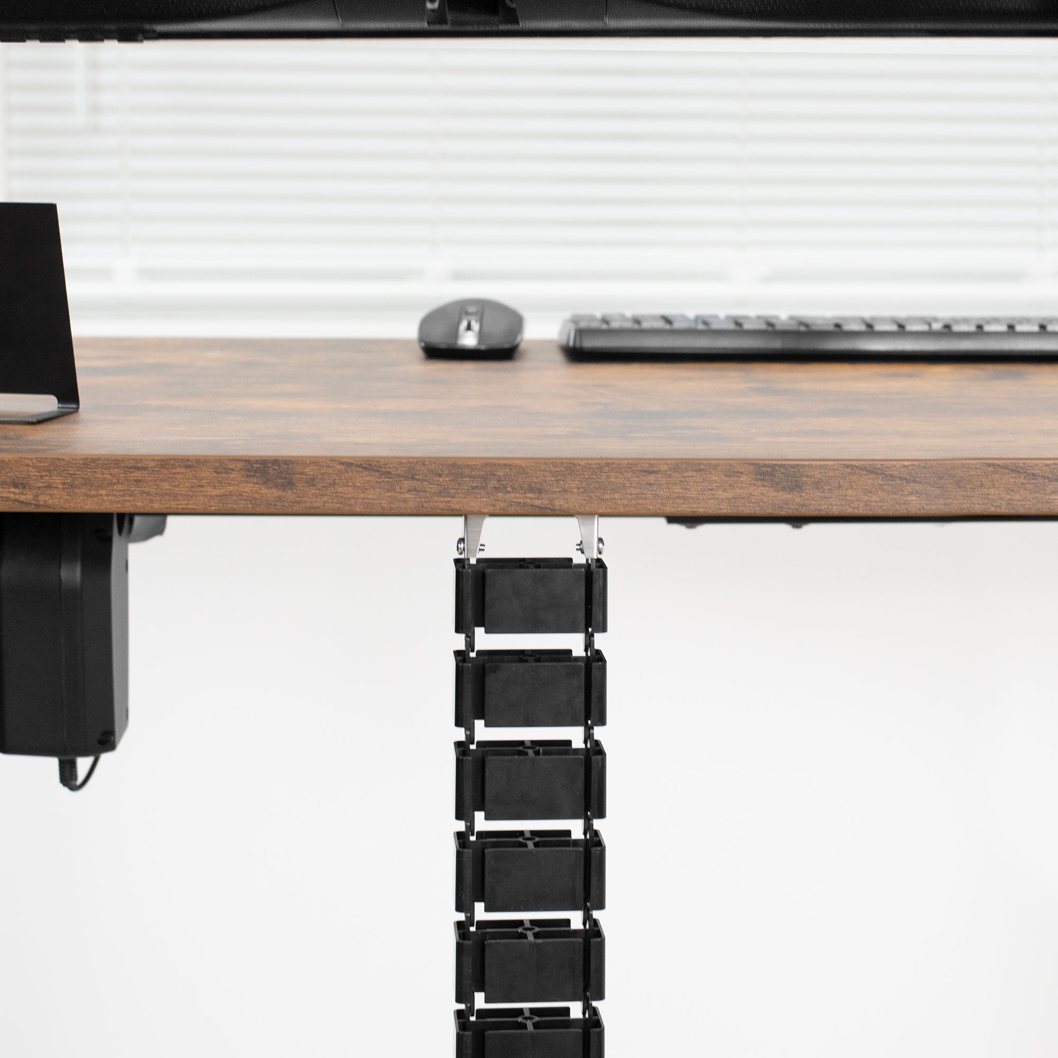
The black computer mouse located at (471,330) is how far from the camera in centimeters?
117.1
